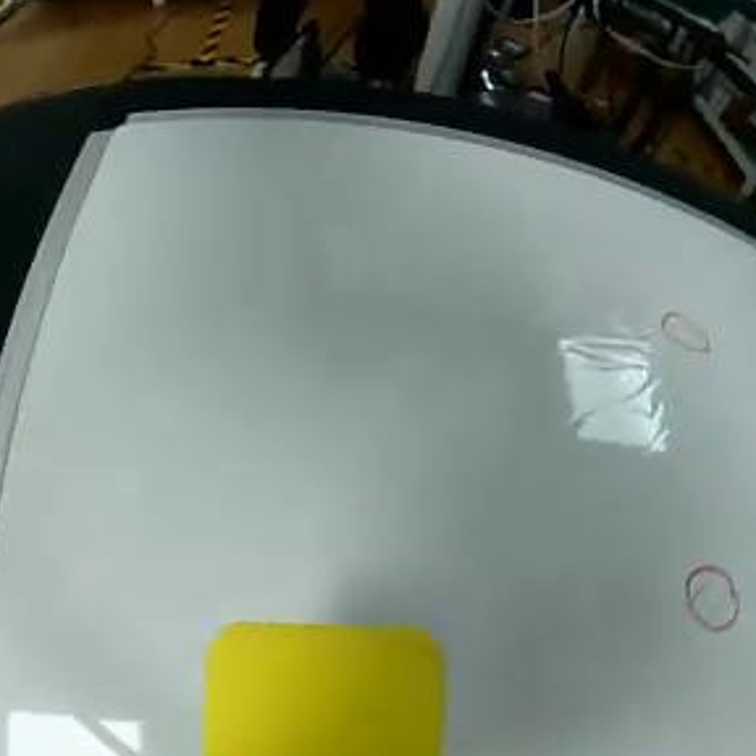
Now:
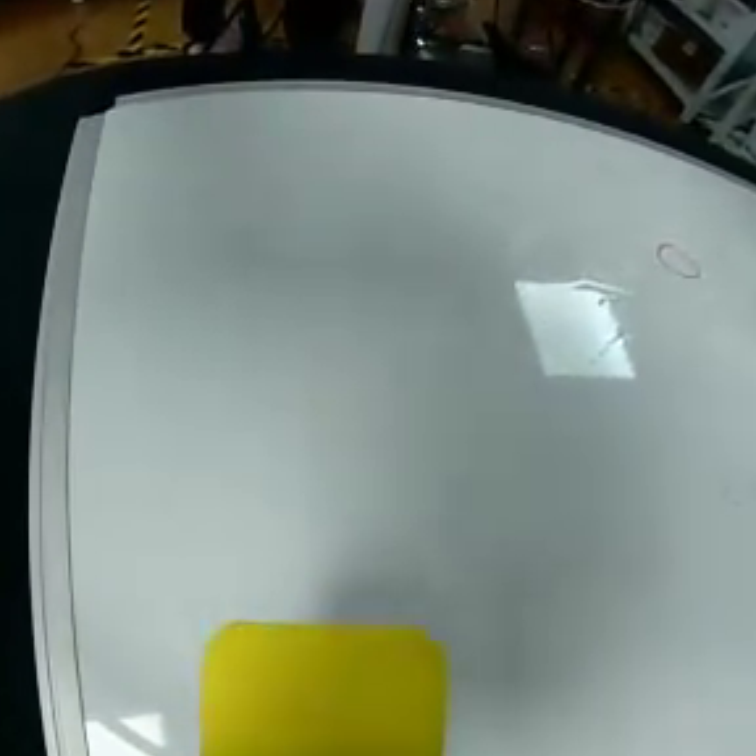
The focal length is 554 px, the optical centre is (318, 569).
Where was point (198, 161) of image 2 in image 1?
[198, 180]
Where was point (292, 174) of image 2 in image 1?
[288, 202]
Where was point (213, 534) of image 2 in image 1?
[121, 569]
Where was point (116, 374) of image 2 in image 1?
[66, 392]
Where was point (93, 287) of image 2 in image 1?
[65, 301]
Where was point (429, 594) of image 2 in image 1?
hidden
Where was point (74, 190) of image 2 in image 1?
[75, 198]
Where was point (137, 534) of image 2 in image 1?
[52, 557]
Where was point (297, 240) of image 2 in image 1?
[274, 272]
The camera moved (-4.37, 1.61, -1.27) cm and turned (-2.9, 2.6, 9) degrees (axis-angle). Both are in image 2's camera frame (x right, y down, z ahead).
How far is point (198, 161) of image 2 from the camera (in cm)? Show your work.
Match in image 1: (198, 180)
Lens distortion: too large to triangulate
Depth ~ 24.6 cm
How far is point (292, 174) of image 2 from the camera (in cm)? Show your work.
Match in image 1: (288, 202)
Lens distortion: too large to triangulate
Depth ~ 24.8 cm
